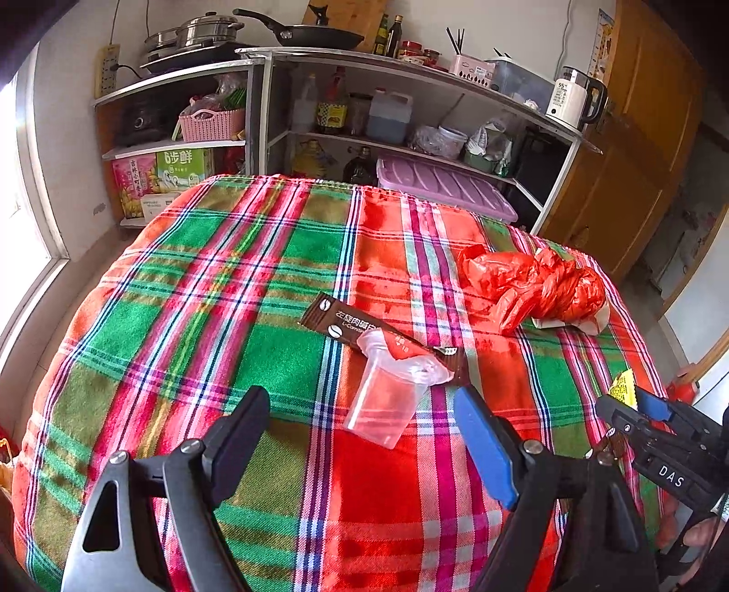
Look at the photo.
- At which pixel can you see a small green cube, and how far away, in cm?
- not in this picture
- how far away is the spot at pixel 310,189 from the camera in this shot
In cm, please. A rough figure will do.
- 26 centimeters
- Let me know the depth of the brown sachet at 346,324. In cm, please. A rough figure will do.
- 15 centimeters
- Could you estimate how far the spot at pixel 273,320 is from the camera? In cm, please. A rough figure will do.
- 16 centimeters
